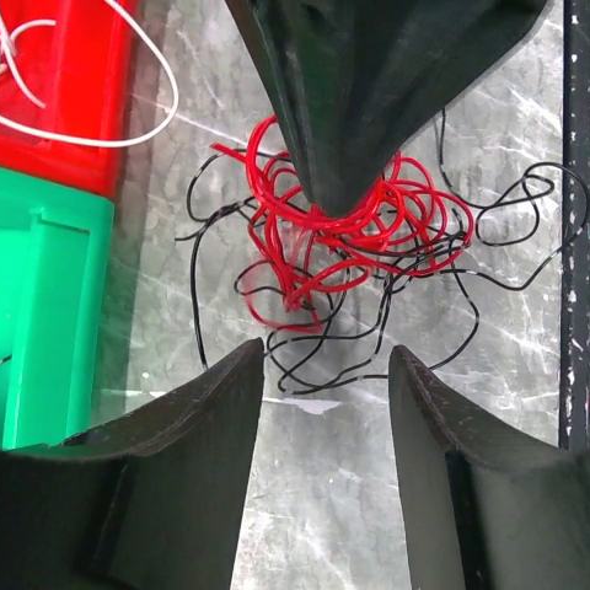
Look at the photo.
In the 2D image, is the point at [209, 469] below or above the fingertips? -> below
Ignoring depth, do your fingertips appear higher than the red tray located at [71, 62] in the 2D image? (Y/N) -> N
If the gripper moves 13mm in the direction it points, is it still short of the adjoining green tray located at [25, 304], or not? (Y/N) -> Y
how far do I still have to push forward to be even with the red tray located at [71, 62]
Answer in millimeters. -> approx. 108mm
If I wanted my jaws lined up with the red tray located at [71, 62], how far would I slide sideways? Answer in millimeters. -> left: 103mm
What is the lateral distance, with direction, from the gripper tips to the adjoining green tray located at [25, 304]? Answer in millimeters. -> left: 113mm
